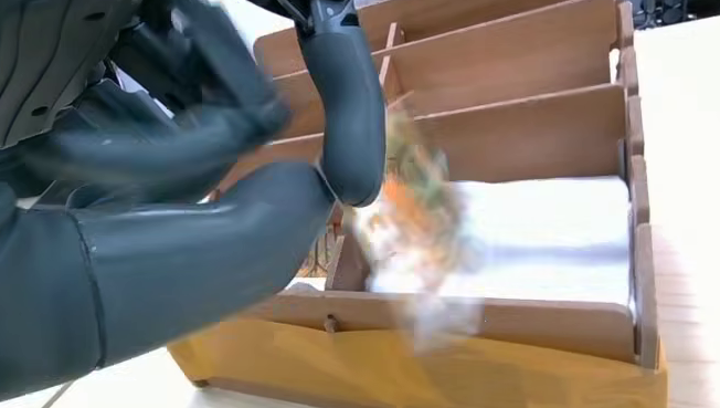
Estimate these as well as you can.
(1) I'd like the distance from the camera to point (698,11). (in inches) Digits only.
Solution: 75.1
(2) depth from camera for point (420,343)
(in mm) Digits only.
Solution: 165
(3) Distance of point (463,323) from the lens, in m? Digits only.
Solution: 0.154
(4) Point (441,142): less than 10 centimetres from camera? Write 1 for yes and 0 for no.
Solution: 0
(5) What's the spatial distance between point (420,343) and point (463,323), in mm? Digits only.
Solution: 20
